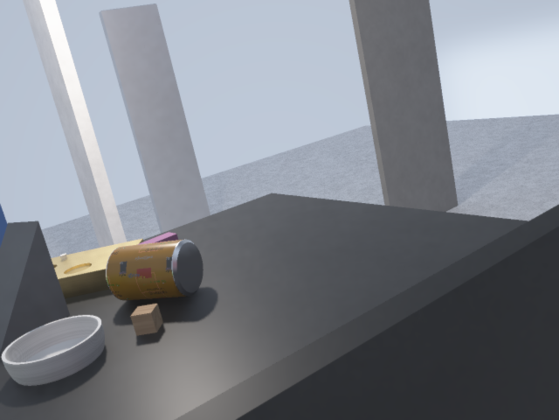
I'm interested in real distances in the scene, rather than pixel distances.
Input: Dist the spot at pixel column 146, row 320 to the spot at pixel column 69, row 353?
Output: 3.6 inches
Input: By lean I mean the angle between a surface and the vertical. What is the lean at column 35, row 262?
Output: 0 deg
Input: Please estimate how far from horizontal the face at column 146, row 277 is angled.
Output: 83 deg
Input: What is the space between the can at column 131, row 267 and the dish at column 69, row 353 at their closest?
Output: 2.8 inches
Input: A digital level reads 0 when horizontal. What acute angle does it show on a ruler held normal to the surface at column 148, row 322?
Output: 0 deg
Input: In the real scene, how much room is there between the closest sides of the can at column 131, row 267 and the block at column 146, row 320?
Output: 1.7 inches
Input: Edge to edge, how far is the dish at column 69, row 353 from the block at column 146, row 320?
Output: 1.3 inches
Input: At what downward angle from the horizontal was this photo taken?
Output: 14 deg
